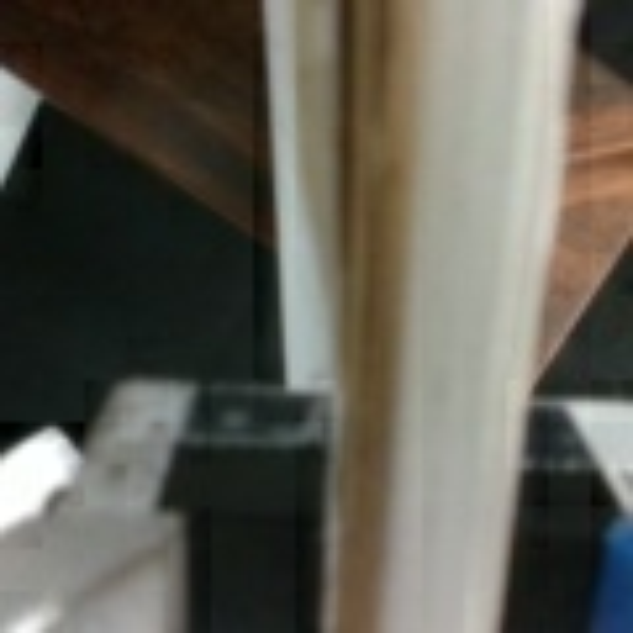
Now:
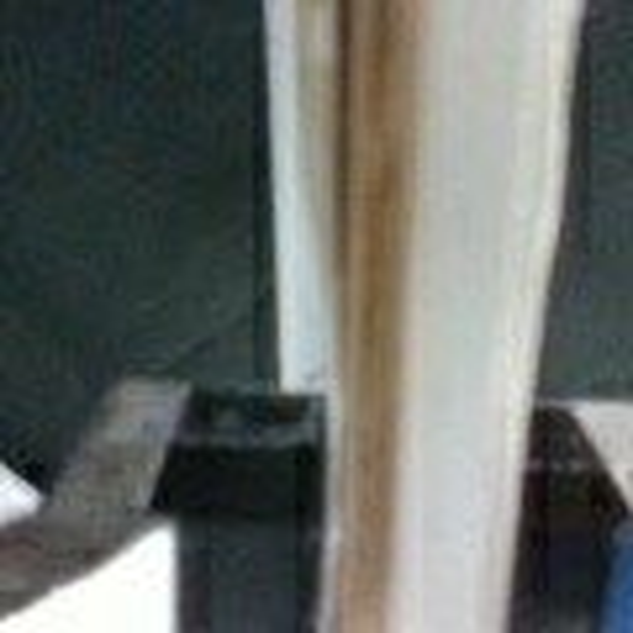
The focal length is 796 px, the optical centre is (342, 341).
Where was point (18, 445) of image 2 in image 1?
out of view
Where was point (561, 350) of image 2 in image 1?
out of view
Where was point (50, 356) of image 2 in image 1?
out of view
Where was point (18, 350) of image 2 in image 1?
out of view
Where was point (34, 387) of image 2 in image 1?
out of view
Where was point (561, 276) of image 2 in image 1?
out of view
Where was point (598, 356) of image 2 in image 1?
out of view
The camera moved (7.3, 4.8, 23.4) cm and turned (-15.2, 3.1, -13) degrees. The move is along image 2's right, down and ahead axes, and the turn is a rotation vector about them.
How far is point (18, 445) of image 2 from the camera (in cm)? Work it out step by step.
Same point in image 1: out of view, so can't triangulate
Depth by eye: about 58.9 cm
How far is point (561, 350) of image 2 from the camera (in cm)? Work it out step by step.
Same point in image 1: out of view, so can't triangulate
Depth by eye: about 49.8 cm
